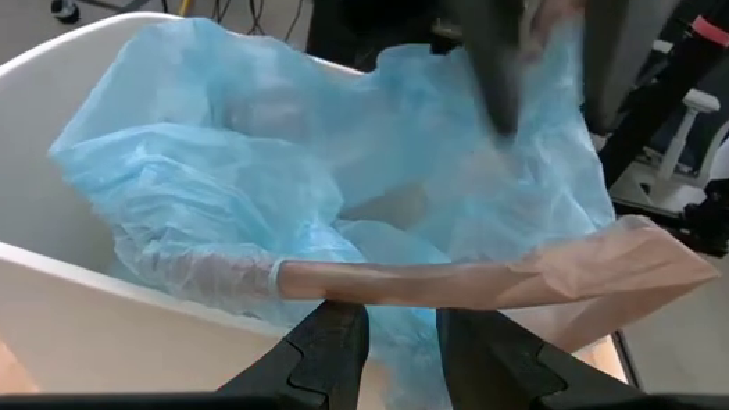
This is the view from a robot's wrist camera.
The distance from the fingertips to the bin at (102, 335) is 113mm.
